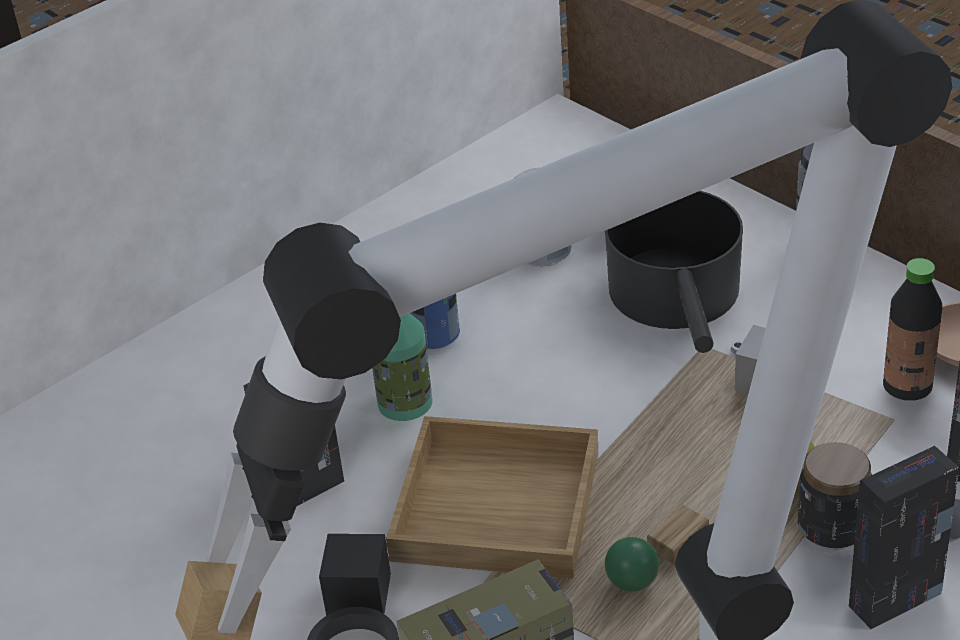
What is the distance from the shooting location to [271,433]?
50.63 inches

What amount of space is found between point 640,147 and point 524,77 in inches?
50.49

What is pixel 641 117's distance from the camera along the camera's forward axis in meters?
2.553

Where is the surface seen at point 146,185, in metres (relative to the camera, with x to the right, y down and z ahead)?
(-0.405, -0.163, 2.131)

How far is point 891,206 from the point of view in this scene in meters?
2.260

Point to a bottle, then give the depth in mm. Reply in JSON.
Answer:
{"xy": [913, 334], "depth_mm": 1970}

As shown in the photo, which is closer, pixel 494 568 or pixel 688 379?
pixel 494 568

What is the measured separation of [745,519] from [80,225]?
3.084 ft

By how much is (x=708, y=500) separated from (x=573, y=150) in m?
0.716

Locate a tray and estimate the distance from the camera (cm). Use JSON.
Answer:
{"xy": [494, 496], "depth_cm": 195.4}

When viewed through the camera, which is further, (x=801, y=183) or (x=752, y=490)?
(x=801, y=183)

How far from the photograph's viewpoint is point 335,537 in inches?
72.62

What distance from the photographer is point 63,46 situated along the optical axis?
196.1 cm

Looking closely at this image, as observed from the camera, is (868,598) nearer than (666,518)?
Yes

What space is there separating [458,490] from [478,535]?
0.074 m

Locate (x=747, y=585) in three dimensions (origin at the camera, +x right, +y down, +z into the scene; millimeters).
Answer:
(239, 238, 1568)

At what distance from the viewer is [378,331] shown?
124.7 centimetres

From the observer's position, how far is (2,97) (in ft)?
6.345

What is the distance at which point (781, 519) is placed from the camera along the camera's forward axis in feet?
5.077
